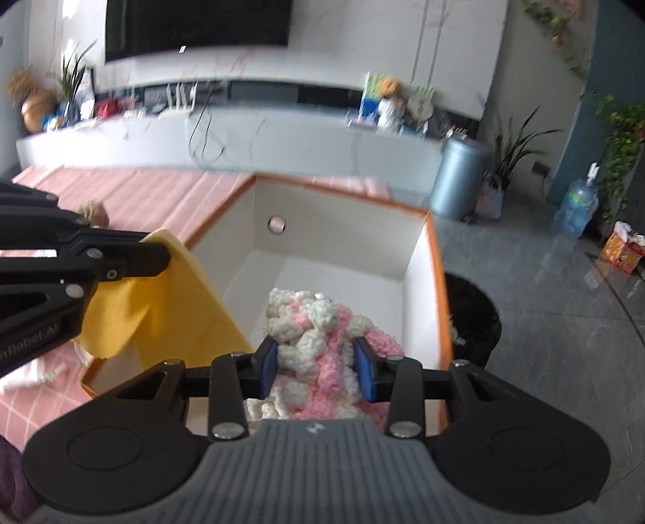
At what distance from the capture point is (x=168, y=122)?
1.395m

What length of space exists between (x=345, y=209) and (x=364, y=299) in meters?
0.113

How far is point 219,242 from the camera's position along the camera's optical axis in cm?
29.8

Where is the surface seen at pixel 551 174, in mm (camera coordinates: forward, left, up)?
(1670, -1748, 729)

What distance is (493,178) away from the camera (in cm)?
144.4

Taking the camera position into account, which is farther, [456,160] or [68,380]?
[456,160]

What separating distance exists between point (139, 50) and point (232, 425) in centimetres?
208.0

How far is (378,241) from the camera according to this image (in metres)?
0.371

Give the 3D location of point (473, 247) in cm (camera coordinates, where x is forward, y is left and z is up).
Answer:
(129.7, -73.4, 11.4)

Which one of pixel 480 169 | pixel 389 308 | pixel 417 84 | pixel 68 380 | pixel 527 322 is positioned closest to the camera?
pixel 68 380

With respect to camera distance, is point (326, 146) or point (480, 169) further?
point (326, 146)

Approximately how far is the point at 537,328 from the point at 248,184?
1176 millimetres

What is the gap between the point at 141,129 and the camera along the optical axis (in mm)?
1412

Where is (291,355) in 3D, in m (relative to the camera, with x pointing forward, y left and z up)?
(0.124, 0.011, -0.035)

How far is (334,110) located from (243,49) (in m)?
0.669

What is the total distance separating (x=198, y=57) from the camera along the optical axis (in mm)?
1362

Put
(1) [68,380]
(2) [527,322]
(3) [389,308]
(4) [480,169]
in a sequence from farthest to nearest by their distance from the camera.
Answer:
(4) [480,169]
(2) [527,322]
(3) [389,308]
(1) [68,380]

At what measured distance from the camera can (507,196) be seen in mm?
1801

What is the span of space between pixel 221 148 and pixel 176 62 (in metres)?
0.704

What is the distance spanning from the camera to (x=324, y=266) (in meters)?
0.410

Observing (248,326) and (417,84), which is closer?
(248,326)

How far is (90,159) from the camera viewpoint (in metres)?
1.501

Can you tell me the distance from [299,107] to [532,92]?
1532 millimetres
